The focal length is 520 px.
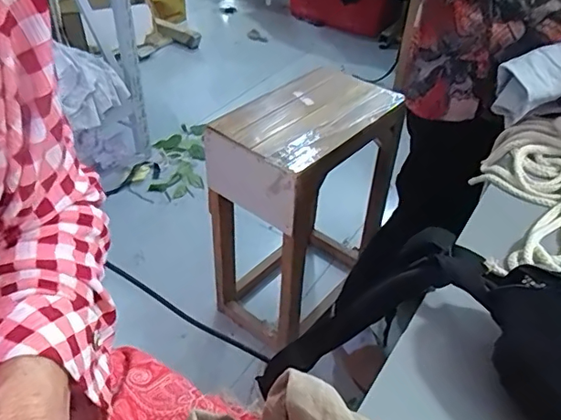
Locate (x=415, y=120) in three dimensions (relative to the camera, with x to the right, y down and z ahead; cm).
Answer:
(23.3, -15.6, 89.7)

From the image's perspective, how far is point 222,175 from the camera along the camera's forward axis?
3.378 ft

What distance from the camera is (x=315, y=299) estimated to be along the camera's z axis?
141.6cm

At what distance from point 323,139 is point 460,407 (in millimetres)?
750

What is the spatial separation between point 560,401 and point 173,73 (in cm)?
244.0

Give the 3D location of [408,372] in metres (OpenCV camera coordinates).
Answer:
(0.088, 0.112, 0.357)

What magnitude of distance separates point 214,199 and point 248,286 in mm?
355

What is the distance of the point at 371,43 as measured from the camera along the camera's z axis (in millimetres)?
2600

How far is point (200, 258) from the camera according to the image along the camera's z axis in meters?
1.712

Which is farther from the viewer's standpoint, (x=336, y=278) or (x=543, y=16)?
(x=336, y=278)

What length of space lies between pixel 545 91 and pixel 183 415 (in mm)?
486

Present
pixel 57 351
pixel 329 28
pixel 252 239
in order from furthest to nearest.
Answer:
pixel 329 28
pixel 252 239
pixel 57 351

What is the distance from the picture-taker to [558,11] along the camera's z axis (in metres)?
0.642

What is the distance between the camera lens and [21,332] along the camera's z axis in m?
0.254

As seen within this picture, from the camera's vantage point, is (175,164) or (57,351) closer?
(57,351)

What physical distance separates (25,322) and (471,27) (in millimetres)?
643

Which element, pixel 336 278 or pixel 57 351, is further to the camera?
pixel 336 278

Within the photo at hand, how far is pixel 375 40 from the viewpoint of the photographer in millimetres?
2587

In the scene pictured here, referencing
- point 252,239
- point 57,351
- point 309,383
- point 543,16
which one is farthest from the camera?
point 252,239

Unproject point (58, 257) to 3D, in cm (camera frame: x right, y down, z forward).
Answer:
(-12.8, 2.7, 29.9)

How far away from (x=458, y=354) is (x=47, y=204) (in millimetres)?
291

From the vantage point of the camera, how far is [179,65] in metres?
2.511

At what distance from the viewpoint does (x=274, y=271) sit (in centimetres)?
133.3
